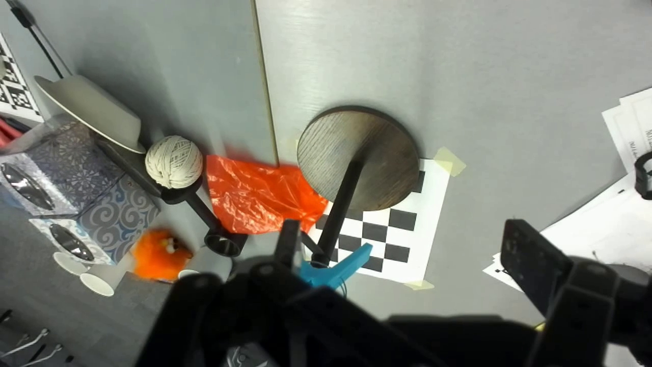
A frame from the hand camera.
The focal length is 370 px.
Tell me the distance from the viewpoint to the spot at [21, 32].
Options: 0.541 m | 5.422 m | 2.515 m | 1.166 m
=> 0.541 m
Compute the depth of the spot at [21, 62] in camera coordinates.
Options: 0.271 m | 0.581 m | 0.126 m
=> 0.581 m
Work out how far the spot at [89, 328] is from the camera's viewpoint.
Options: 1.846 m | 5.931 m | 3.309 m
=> 3.309 m
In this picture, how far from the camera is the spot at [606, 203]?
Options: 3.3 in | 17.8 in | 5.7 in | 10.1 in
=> 17.8 in
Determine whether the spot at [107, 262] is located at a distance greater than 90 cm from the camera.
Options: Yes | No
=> No
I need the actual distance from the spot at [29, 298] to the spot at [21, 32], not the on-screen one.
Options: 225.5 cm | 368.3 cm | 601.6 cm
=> 368.3 cm
